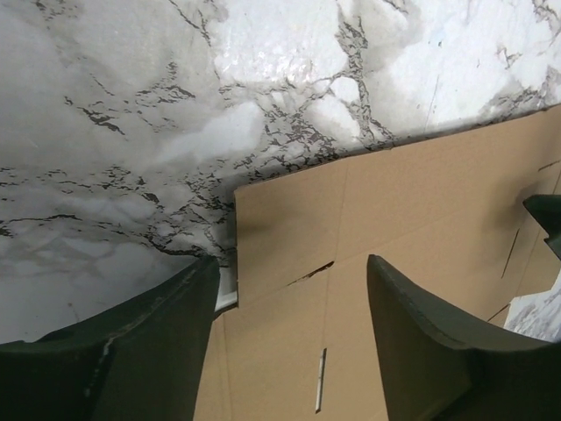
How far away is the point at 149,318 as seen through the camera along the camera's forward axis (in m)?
0.087

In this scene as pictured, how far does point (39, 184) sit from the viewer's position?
110mm

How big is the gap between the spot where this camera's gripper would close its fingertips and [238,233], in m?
0.024

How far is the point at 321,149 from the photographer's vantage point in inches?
6.52

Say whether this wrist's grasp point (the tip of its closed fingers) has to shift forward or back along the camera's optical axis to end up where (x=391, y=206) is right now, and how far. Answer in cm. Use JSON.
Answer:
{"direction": "forward", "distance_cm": 6.0}

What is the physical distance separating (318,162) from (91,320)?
0.109m

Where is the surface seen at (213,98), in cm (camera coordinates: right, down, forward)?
(-2.2, -3.7, 12.9)

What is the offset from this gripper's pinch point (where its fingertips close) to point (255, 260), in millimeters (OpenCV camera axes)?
(-15, 1, 15)

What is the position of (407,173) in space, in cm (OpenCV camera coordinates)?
(7.0, -2.1, 20.5)

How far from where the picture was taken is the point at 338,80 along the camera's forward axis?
15.7 centimetres

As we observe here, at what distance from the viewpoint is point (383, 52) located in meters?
0.165

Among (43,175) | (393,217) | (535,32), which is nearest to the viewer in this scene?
(43,175)

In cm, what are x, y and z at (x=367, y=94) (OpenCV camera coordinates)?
(4.0, -5.2, 16.9)

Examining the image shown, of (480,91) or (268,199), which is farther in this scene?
(480,91)

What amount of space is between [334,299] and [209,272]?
0.100m

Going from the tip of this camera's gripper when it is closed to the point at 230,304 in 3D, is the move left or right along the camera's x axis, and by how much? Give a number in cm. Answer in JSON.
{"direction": "left", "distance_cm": 2.6}

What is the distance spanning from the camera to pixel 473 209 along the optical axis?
0.898ft

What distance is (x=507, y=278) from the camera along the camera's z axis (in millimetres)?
390

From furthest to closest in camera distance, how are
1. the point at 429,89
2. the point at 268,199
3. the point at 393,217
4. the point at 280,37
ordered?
the point at 393,217, the point at 429,89, the point at 268,199, the point at 280,37

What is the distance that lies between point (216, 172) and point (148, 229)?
0.030m

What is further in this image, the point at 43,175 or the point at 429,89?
the point at 429,89

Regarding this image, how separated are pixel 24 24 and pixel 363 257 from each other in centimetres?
17.5

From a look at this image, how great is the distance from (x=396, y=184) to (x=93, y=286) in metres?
0.151

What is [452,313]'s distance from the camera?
0.087 meters

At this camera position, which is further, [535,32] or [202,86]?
[535,32]

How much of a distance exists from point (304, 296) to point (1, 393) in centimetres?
15.4

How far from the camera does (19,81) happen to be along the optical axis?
0.324 ft
